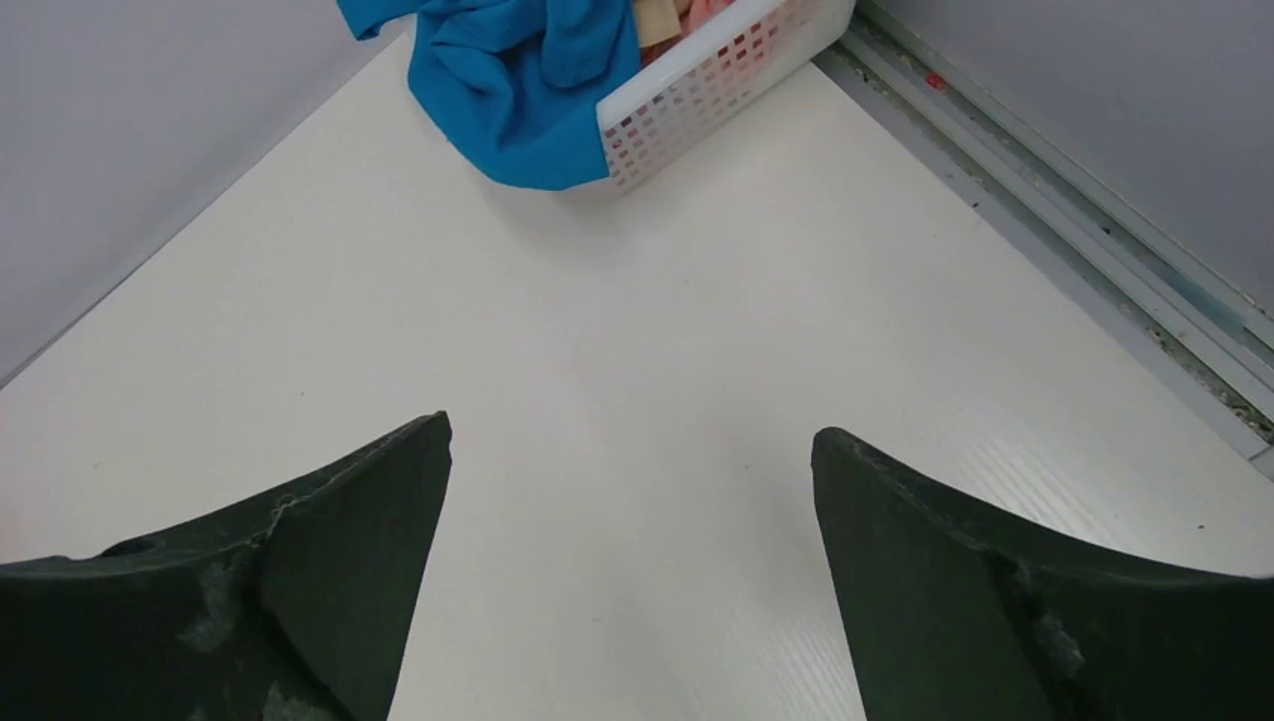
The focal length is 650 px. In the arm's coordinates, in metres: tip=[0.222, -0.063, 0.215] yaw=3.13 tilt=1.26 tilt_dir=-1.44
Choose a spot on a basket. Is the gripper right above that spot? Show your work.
Basket: at (757, 41)
Where the gripper would land: (797, 524)
Offset right in the image ≈ 0.013 m (measured in the arm's xy plane; from this camera angle, the point appears left of the landing spot)
Offset up in the image ≈ 0.242 m
Image right, in the arm's axes = (cos(yaw), sin(yaw)) = (cos(3.13), sin(3.13)) = (-1.000, 0.012)
Image up, in the arm's axes = (-sin(yaw), cos(yaw)) = (-0.012, -1.000)
Move = offset right × image right + offset up × image up = 0.013 × (-1.000, 0.012) + 0.242 × (-0.012, -1.000) = (-0.016, -0.242) m
Target = tip + move = (0.222, -0.063) + (-0.016, -0.242) = (0.206, -0.305) m
Length of the move = √((-0.016)² + (-0.242)²) = 0.243 m
Lined up (within 0.02 m)? 0.243 ≥ 0.02, so no
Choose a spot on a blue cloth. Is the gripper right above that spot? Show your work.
Blue cloth: at (519, 60)
Where the gripper would land: (797, 524)
Offset right in the image ≈ -0.119 m
Offset up in the image ≈ 0.255 m
Image right, in the arm's axes = (cos(yaw), sin(yaw)) = (cos(3.13), sin(3.13)) = (-1.000, 0.012)
Image up, in the arm's axes = (-sin(yaw), cos(yaw)) = (-0.012, -1.000)
Move = offset right × image right + offset up × image up = -0.119 × (-1.000, 0.012) + 0.255 × (-0.012, -1.000) = (0.116, -0.256) m
Target = tip + move = (0.222, -0.063) + (0.116, -0.256) = (0.338, -0.319) m
Length of the move = √(0.116² + (-0.256)²) = 0.281 m
Lined up (within 0.02 m)? 0.281 ≥ 0.02, so no
